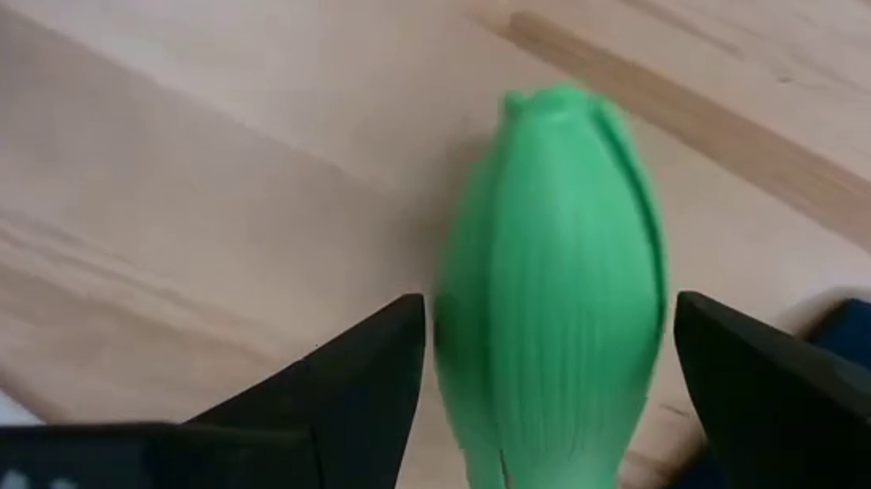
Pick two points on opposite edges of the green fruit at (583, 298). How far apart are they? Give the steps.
Real size ≈ 4.5 cm
Endpoints: (437, 298), (666, 298)
Size in the image = 666 - 437 = 229 px
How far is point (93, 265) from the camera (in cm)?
13.3
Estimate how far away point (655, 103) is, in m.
0.12
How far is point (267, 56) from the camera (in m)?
0.12
